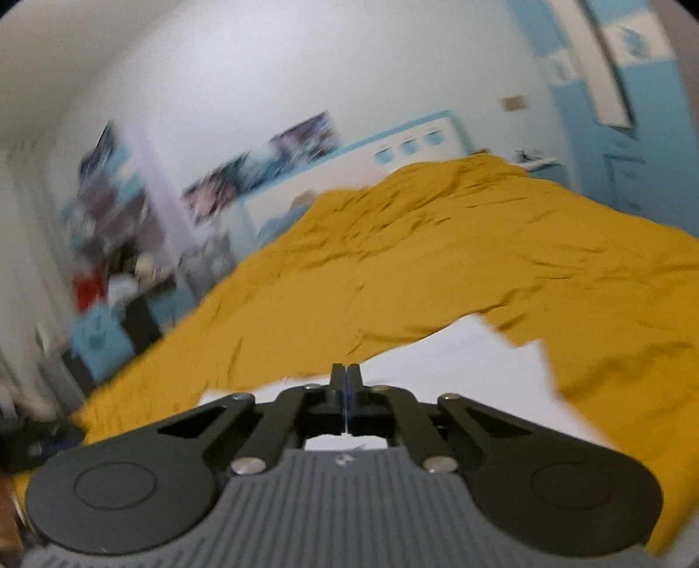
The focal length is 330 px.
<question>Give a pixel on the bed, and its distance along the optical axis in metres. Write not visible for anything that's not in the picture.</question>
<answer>x=437, y=262, 0.72 m</answer>
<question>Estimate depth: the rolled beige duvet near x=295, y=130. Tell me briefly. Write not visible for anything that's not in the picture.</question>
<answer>not visible</answer>
